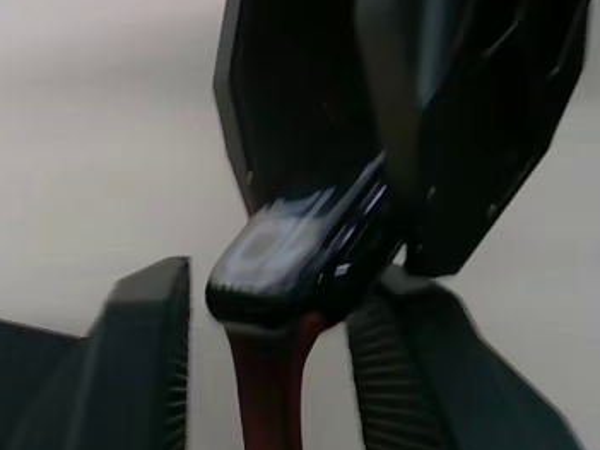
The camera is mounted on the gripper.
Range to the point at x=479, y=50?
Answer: approximately 0.07 metres
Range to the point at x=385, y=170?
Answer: approximately 0.07 metres
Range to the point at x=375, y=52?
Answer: approximately 0.07 metres
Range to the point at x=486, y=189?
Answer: approximately 0.08 metres
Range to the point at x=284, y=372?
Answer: approximately 0.08 metres
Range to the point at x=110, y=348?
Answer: approximately 0.07 metres
